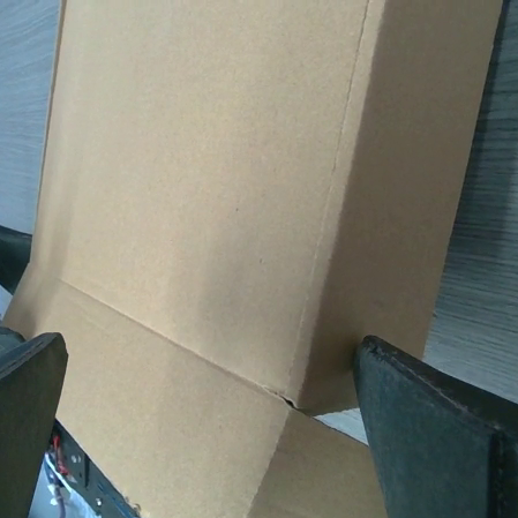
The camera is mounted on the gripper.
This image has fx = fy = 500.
Q1. Along the tool's pointing axis, how far past the tip is the box located at (263, 121), in inches?
A1. 2.3 in

Q2. left or right of the gripper, the box located at (263, 121)?
A2. right

